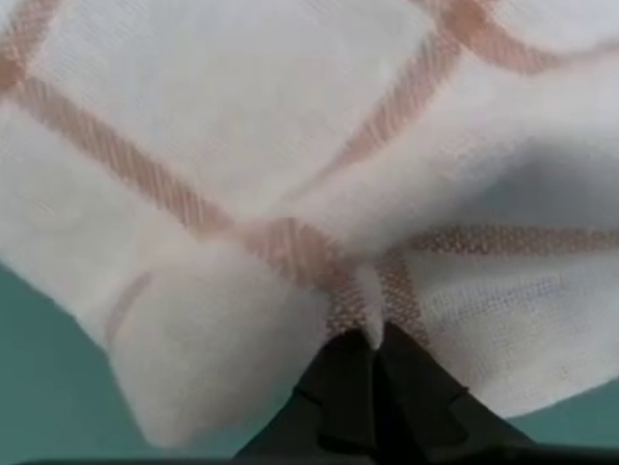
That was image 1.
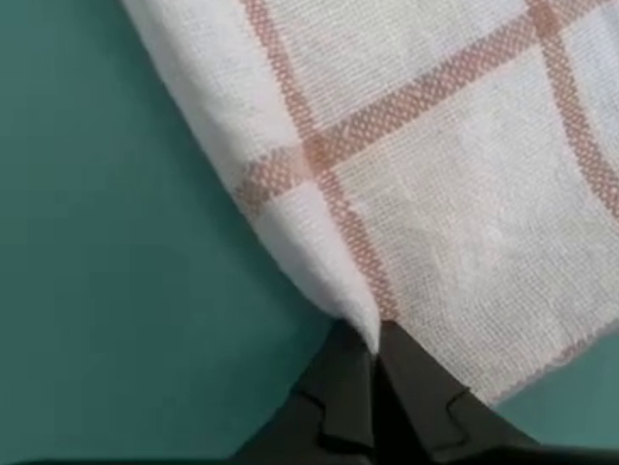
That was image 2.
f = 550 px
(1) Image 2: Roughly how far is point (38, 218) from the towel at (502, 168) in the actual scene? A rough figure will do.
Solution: Close to 96 mm.
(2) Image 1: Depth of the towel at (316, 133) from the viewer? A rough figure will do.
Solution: Close to 103 mm.
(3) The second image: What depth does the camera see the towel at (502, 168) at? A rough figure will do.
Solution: 117 mm, roughly.
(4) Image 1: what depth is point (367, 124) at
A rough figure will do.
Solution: Approximately 102 mm.
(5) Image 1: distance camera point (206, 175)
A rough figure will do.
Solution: That's 105 mm.
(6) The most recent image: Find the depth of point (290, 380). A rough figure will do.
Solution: Point (290, 380) sits about 118 mm away.
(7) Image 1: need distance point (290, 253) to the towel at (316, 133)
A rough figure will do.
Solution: Around 23 mm, point to point.
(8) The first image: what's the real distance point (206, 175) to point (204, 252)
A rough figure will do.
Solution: Roughly 15 mm in a straight line.
